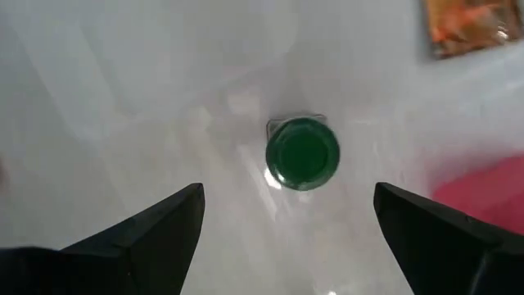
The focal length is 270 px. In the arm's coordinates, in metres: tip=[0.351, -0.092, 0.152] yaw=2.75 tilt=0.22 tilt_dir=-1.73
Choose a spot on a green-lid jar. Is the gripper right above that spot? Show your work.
Green-lid jar: pixel (302, 153)
Where the gripper would land: (289, 170)
Offset right in the picture ≈ 0.007 m
Offset up in the picture ≈ 0.009 m
Picture right, in the arm's axes = (cos(yaw), sin(yaw)) = (cos(2.75), sin(2.75)) = (-0.924, 0.382)
Picture up, in the arm's axes = (-sin(yaw), cos(yaw)) = (-0.382, -0.924)
Move = offset right × picture right + offset up × picture up = 0.007 × (-0.924, 0.382) + 0.009 × (-0.382, -0.924) = (-0.010, -0.006) m
Target = tip + move = (0.351, -0.092) + (-0.010, -0.006) = (0.341, -0.098) m
Length of the move = √((-0.010)² + (-0.006)²) = 0.012 m
Lined up (within 0.02 m)? 0.012 < 0.02, so yes
